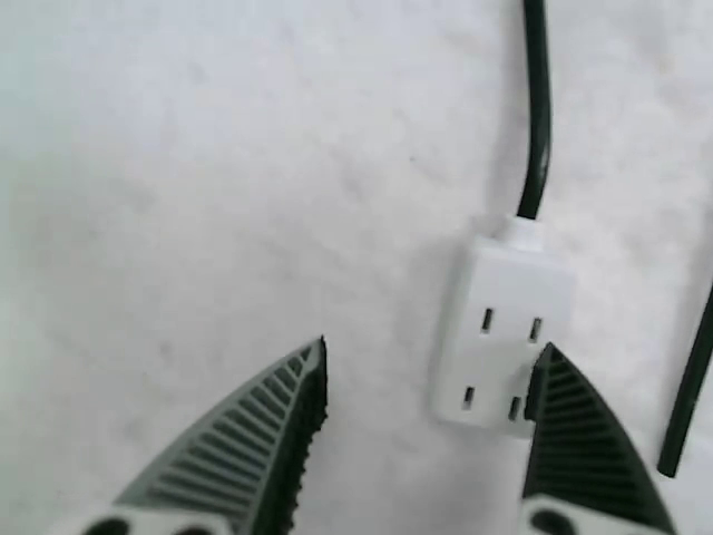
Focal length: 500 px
Query: Report the depth value at the white outlet socket block at [499, 353]. (in millimeters)
Result: 150 millimeters.
Query: The spot at [559, 79] and the spot at [188, 252]: which is further from the camera?
Result: The spot at [188, 252].
Query: Determine whether the spot at [437, 93] is positioned at a distance of less than 400 millimeters from the camera. (Y/N)
Result: Y.
Query: In three-dimensional space, how far apart are the spot at [559, 79] and the white outlet socket block at [499, 353] in millimeters?
Result: 79 millimeters.
Query: So how far away from us is the spot at [287, 21] in this picture in millimeters?
Result: 143 millimeters.
Query: The spot at [382, 334] — depth in millimeters?
Result: 161 millimeters.
Query: What's the camera depth reading for the spot at [520, 203] in millimeters?
Result: 142 millimeters.
